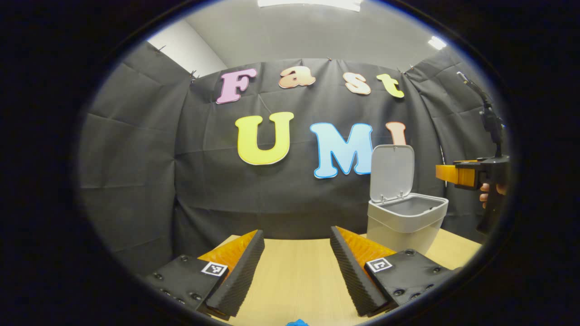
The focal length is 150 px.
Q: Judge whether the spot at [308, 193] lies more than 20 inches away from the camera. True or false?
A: true
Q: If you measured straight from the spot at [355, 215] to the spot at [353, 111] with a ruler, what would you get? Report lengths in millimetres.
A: 686 millimetres
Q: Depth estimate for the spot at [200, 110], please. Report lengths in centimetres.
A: 82.7 centimetres
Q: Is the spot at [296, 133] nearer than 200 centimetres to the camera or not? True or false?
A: true
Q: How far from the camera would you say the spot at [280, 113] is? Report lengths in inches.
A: 29.4 inches
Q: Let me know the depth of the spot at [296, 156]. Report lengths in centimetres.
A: 73.7 centimetres
